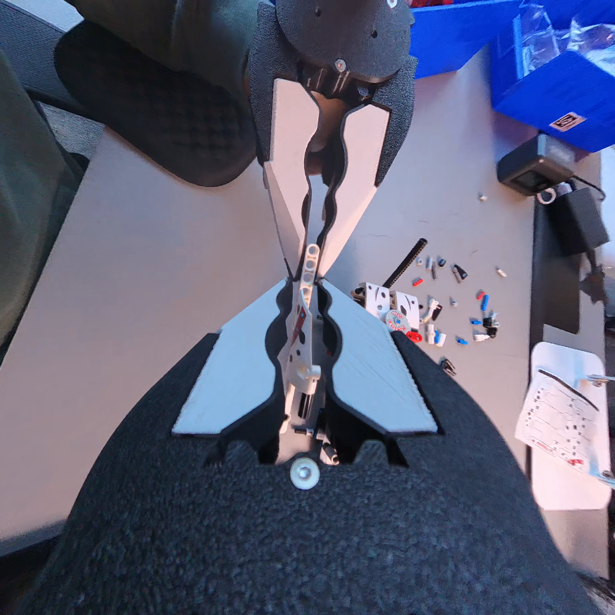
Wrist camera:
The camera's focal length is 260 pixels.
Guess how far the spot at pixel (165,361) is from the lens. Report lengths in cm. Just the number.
23.6

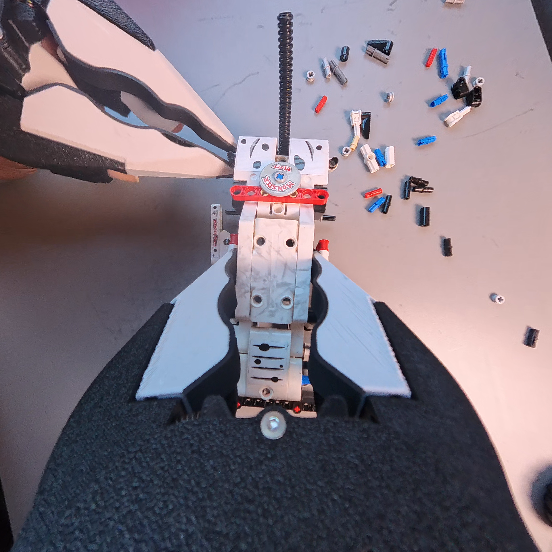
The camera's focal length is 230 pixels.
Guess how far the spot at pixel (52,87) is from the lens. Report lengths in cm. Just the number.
10.7

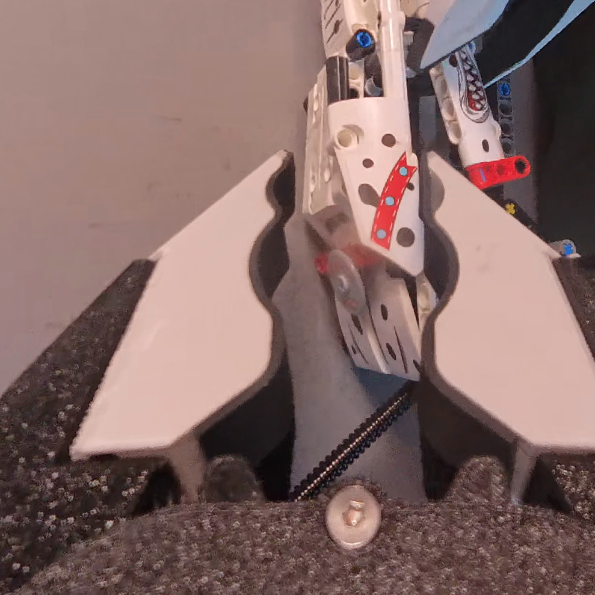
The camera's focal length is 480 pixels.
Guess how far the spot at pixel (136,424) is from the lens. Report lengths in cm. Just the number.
7.3

